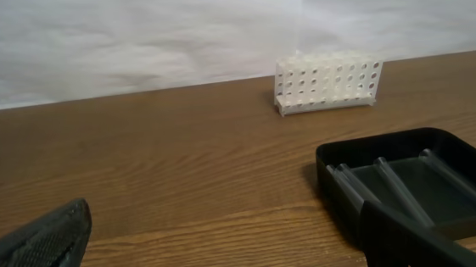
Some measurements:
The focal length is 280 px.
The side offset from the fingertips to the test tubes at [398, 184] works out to 20.8 centimetres to the right.
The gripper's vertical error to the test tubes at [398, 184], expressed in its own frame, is 14.8 centimetres down.
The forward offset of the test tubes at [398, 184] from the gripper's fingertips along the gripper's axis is 19.5 centimetres.
